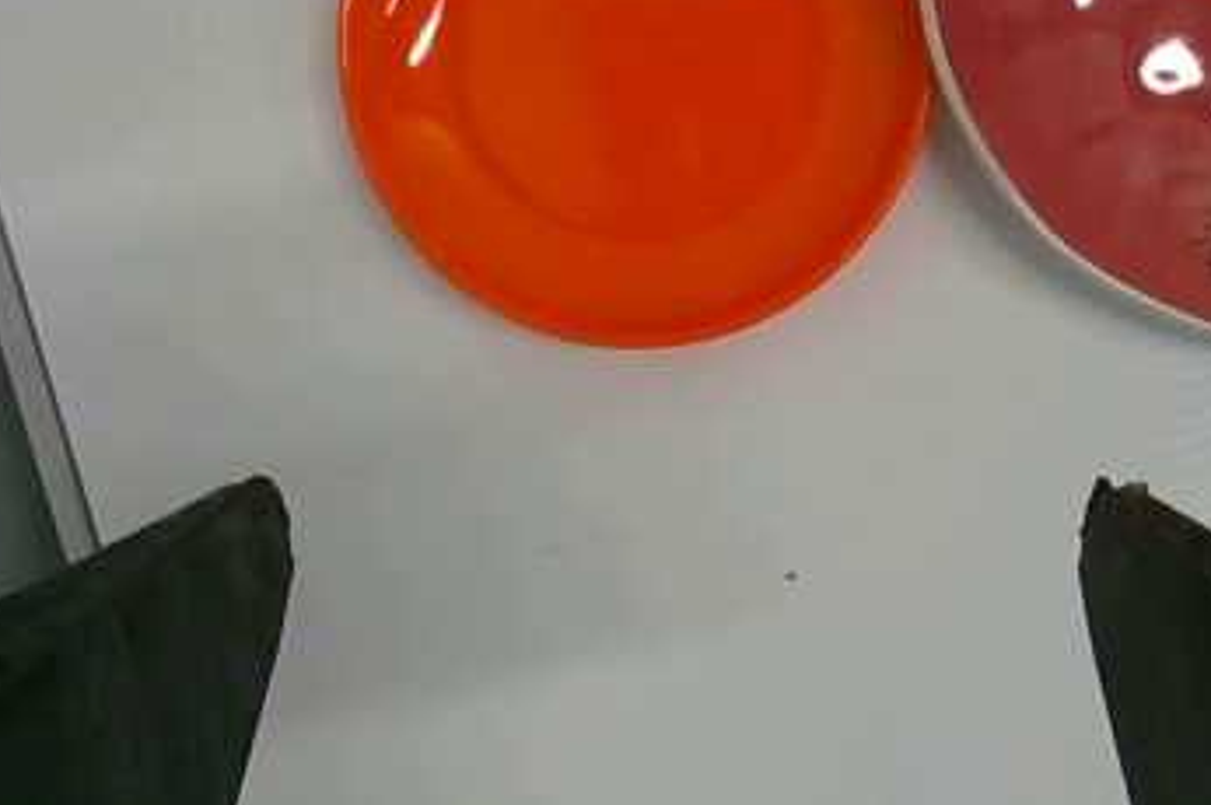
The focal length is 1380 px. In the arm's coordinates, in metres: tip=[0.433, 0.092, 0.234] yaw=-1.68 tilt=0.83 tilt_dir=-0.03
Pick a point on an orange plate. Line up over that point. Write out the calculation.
Orange plate: at (631, 40)
Where the gripper would land: (785, 379)
Error right in the picture ~ -0.038 m
Error up in the picture ~ 0.088 m
Picture right, in the arm's axes = (cos(yaw), sin(yaw)) = (cos(-1.68), sin(-1.68)) = (-0.109, -0.994)
Picture up, in the arm's axes = (-sin(yaw), cos(yaw)) = (0.994, -0.109)
Move = error right * picture right + error up * picture up = -0.038 * (-0.109, -0.994) + 0.088 * (0.994, -0.109) = (0.092, 0.028) m
Goal = tip + move = (0.433, 0.092) + (0.092, 0.028) = (0.525, 0.120) m
Length of the move = sqrt(0.092**2 + 0.028**2) = 0.096 m
Already lined up (within 0.02 m)? 0.096 >= 0.02, so no
